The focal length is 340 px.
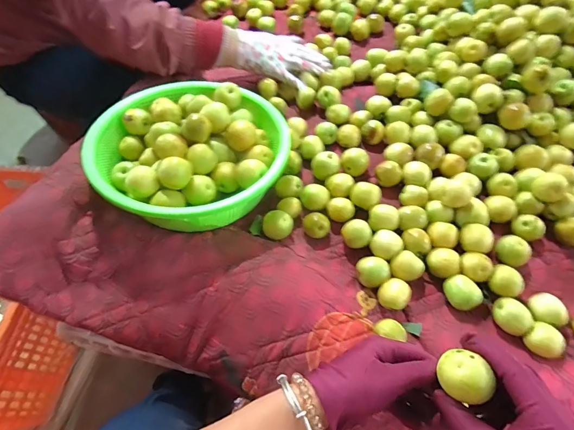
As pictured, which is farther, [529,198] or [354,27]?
[354,27]

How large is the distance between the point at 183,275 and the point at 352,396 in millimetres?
243

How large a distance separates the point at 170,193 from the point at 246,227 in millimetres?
112

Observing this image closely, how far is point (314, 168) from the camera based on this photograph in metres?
0.51

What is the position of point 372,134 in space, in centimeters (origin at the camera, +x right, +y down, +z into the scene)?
(13.6, -12.8, 53.5)

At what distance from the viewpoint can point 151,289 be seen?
42.2 cm

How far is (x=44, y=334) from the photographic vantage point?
0.70 metres

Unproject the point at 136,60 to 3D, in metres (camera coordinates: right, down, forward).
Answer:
(-0.248, -0.256, 0.556)

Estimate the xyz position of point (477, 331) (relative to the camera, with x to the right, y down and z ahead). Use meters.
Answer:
(0.228, 0.140, 0.403)

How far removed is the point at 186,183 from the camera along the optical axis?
1.379ft

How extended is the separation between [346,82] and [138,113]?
373mm

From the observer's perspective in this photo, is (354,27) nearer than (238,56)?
No

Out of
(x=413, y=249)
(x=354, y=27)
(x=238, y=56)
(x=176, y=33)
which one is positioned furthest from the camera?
(x=354, y=27)

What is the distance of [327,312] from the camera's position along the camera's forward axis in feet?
1.31

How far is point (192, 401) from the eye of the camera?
0.47m

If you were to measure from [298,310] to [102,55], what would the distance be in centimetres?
51.1

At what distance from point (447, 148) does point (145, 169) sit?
44.3 cm

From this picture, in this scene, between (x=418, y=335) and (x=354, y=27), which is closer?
(x=418, y=335)

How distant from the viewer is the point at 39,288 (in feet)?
1.40

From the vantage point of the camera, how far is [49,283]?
42.9 cm

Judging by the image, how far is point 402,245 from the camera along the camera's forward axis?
1.437 ft

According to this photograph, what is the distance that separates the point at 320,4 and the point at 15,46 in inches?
25.62

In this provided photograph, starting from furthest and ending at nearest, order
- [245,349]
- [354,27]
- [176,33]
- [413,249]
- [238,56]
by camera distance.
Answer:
[354,27] > [238,56] > [176,33] > [413,249] > [245,349]
